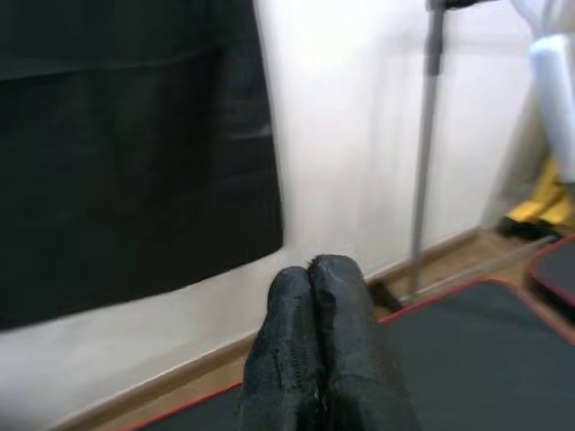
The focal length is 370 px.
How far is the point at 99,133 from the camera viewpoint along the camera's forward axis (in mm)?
437

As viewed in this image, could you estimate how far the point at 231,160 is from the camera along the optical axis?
0.54m

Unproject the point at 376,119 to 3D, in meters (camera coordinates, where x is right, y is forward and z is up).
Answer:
(0.166, 0.702, 0.182)

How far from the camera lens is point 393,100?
2.267 ft

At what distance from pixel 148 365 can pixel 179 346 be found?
0.247ft

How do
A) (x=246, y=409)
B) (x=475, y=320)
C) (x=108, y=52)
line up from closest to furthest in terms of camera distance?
(x=246, y=409) < (x=108, y=52) < (x=475, y=320)

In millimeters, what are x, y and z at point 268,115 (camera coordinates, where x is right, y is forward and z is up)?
(-33, 531, 144)

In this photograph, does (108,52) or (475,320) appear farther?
(475,320)

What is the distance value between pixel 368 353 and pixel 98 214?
19.92 inches

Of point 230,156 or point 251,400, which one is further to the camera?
point 230,156

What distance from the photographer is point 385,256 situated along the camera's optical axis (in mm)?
980

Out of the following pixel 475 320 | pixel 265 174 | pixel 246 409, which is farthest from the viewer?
pixel 265 174

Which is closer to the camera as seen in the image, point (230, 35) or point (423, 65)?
point (230, 35)

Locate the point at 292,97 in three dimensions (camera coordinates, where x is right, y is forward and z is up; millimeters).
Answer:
(2, 582, 187)

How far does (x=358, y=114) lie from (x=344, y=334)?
651 millimetres

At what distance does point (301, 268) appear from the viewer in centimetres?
9.3

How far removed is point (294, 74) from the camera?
560 millimetres

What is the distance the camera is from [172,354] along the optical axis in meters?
0.81

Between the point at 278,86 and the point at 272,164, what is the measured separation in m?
0.12

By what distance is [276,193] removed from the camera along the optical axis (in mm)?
612

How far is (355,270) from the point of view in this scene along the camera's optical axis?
0.09 meters

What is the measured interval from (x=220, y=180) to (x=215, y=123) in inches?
3.53

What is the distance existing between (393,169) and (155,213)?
1.692 feet
